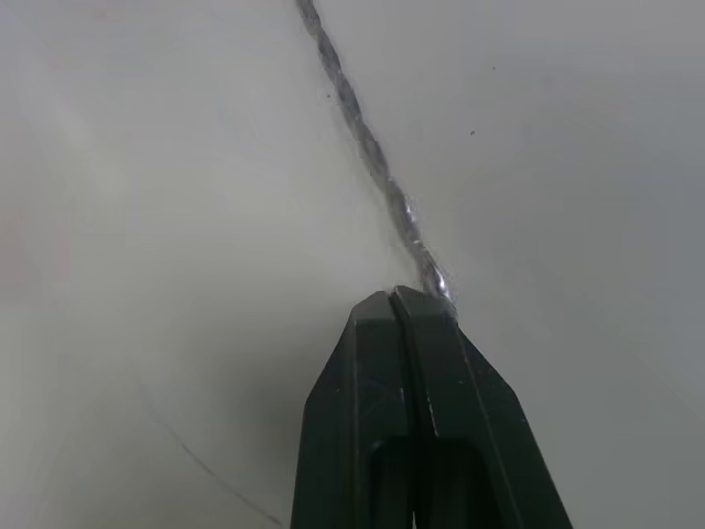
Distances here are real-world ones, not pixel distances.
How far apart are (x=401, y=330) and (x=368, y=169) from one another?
0.179 ft

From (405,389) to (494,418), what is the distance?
0.042ft

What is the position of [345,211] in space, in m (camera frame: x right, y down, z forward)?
(-0.002, -0.013, 0.113)

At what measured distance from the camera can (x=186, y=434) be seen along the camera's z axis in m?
0.098

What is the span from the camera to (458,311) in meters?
0.102

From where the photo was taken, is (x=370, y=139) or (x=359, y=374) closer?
(x=359, y=374)

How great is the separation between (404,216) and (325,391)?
57mm

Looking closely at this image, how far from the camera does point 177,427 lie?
0.098 metres

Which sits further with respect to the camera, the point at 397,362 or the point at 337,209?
the point at 337,209

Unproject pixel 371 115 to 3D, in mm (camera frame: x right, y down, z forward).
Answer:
(5, -40, 118)

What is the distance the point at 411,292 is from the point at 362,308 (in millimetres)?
18

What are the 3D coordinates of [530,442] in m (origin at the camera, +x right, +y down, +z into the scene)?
(0.024, 0.025, 0.058)

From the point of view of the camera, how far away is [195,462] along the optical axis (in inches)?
3.78

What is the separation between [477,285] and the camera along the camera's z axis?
103 mm

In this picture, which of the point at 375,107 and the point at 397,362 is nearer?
the point at 397,362

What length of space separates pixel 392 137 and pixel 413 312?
0.057 metres

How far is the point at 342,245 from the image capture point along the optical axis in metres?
0.111

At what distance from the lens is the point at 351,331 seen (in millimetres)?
73

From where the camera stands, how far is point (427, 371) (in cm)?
6.5

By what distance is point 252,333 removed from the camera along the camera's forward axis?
0.332 feet

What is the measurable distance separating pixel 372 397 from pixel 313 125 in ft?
0.268
